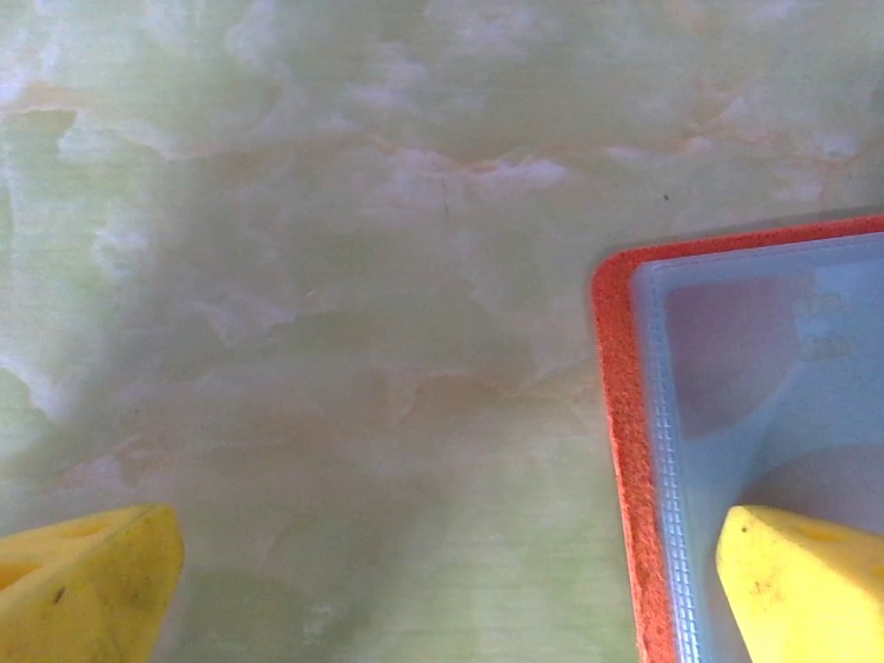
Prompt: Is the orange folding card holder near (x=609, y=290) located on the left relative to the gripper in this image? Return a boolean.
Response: false

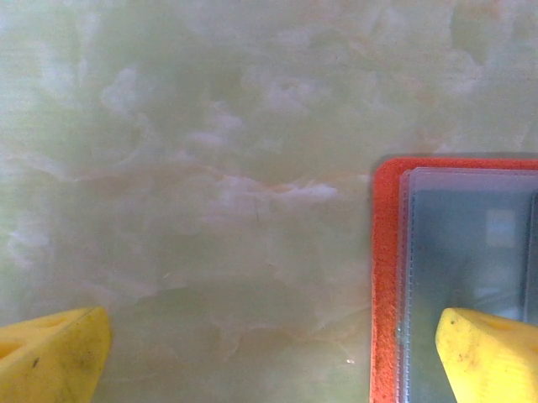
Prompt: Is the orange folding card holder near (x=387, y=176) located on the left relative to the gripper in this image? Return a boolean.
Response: false

